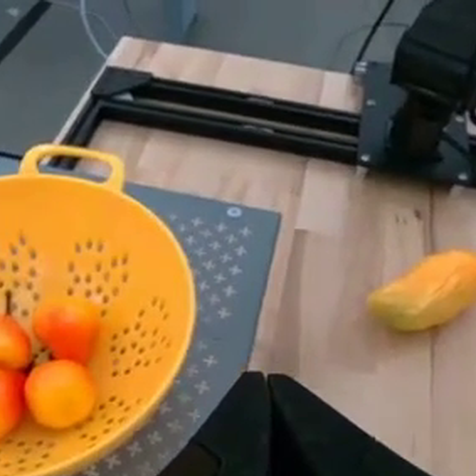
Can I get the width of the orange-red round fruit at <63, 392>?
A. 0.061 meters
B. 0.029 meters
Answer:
B
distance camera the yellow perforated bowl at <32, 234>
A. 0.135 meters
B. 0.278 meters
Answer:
B
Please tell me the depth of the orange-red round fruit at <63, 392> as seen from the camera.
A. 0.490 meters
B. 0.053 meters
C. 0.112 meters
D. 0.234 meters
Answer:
D
